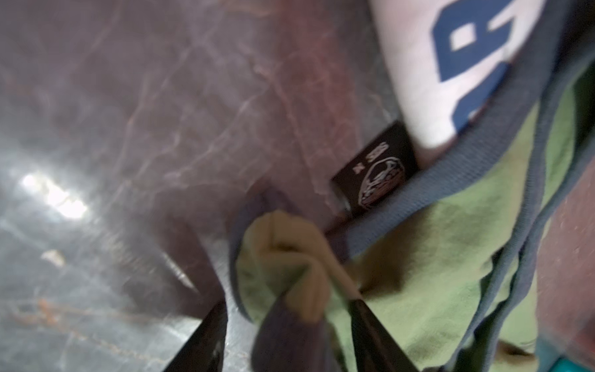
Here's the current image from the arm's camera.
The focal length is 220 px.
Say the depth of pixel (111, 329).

0.077 m

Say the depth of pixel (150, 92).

0.062 m

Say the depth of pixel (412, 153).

0.108 m

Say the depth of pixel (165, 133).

0.066 m

